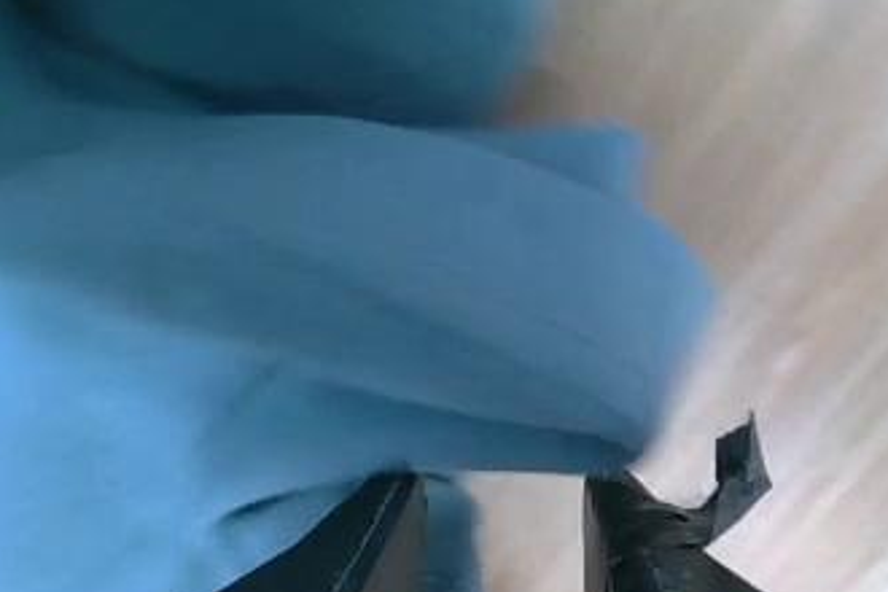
### How far ahead of the fingertips, along the approach axis, is the cloth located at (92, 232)?
1.8 cm.

### The cloth: left or right of the hand?
a: left
b: right
a: left

